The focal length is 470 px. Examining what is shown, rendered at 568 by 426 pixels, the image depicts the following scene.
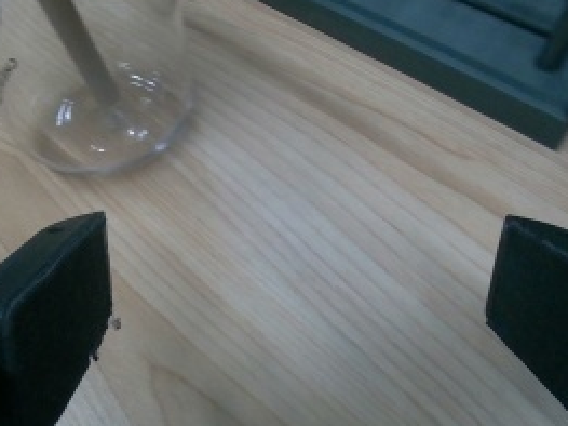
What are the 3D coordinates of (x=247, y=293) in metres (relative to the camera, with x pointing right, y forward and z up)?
(-0.011, 0.144, -0.024)

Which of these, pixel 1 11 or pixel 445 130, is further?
pixel 445 130

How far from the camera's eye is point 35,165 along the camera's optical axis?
17.5 cm

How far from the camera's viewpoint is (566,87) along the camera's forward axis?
17.4 cm

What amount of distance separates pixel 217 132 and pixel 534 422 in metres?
0.138

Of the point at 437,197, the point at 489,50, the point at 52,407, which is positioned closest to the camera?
the point at 52,407

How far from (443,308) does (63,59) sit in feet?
0.439

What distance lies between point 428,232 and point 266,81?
96mm

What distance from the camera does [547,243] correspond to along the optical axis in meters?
0.082

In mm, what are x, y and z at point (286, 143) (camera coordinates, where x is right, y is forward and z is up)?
(1, 180, 26)

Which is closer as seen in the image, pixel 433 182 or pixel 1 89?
pixel 1 89

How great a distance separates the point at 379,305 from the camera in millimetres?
141

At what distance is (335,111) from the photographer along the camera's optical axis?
7.52 inches

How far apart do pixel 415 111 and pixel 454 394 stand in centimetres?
10.9

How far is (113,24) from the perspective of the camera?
0.444 feet

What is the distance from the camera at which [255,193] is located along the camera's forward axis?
16.6 cm

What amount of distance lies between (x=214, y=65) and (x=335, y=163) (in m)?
0.078

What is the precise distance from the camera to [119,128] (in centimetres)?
15.8

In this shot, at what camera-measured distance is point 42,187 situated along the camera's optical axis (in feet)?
0.554

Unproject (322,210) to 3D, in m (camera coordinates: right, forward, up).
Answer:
(0.013, 0.162, 0.001)

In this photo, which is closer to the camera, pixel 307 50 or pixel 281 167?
pixel 281 167

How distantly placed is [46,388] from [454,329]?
10.9cm

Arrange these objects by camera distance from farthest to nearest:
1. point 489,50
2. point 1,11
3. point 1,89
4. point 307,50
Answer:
1. point 307,50
2. point 489,50
3. point 1,89
4. point 1,11
